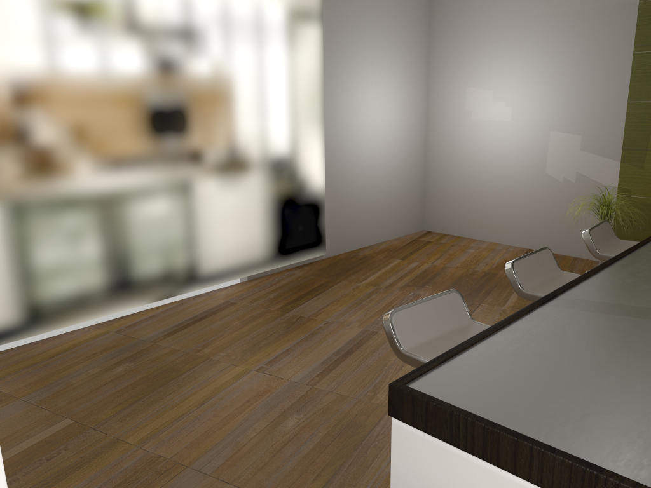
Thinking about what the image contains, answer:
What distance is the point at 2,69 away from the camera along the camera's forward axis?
3.38 m

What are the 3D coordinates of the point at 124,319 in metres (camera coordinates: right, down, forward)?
(-1.48, 0.56, 4.16)

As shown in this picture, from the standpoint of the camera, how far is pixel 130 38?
12.8ft

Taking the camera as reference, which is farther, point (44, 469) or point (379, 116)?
point (379, 116)

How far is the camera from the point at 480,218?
6.28m

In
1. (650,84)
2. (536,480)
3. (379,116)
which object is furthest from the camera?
(379,116)

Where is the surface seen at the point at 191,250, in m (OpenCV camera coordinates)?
(-1.08, 0.05, 4.53)

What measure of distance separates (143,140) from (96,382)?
177cm

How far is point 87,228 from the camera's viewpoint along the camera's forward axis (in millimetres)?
3903

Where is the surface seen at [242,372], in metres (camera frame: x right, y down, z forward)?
(-0.49, 0.76, 3.33)

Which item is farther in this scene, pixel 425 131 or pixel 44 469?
pixel 425 131

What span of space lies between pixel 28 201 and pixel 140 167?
79cm

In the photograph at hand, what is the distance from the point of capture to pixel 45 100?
357cm

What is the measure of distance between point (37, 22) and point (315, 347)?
2659mm

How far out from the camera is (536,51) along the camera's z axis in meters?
5.51

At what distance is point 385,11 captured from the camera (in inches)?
226

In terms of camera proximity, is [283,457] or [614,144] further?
[614,144]

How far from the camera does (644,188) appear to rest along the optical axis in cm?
506

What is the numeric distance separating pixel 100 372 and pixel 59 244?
3.22 feet

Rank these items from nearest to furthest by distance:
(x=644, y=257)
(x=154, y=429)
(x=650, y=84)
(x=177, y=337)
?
(x=644, y=257), (x=154, y=429), (x=177, y=337), (x=650, y=84)

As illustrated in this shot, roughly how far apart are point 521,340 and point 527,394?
20cm

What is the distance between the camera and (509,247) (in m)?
6.01

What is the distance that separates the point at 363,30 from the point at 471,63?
1.28m
